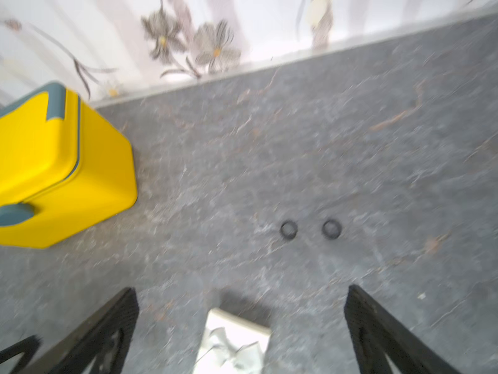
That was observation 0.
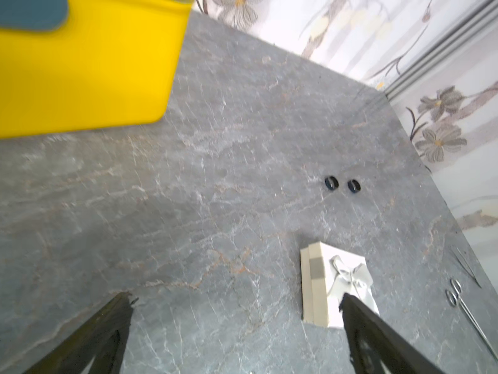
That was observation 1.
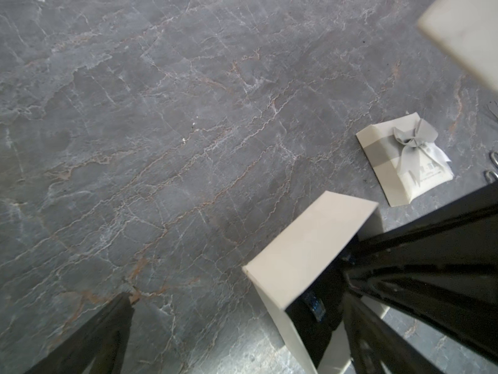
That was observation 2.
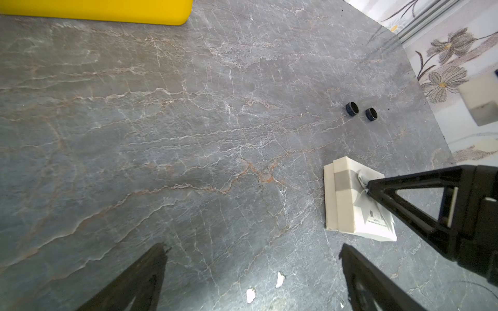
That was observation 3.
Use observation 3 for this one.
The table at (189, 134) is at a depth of fifteen centimetres.
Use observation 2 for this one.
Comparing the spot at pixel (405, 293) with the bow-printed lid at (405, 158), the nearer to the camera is the spot at pixel (405, 293).
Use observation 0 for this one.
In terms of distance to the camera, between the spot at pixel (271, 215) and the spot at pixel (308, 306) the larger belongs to the spot at pixel (271, 215).
